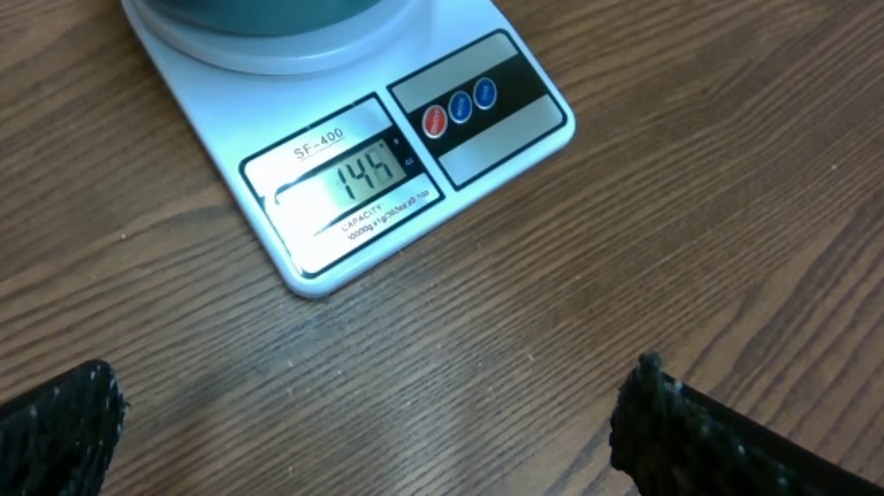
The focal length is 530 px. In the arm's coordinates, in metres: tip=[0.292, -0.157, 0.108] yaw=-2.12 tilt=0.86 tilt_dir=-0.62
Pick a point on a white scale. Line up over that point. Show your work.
White scale: at (496, 133)
Going straight down, the gripper lands at: (347, 410)
Error right in the image ~ 0.061 m
Error up in the image ~ 0.116 m
Image right, in the arm's axes = (cos(yaw), sin(yaw)) = (cos(-2.12), sin(-2.12)) = (-0.522, -0.853)
Image up, in the arm's axes = (-sin(yaw), cos(yaw)) = (0.853, -0.522)
Move = error right * image right + error up * image up = 0.061 * (-0.522, -0.853) + 0.116 * (0.853, -0.522) = (0.067, -0.113) m
New position = tip + move = (0.292, -0.157) + (0.067, -0.113) = (0.359, -0.270) m
Length of the move = sqrt(0.067**2 + (-0.113)**2) = 0.131 m
Lined up before moving (within 0.02 m)? 0.131 >= 0.02, so no
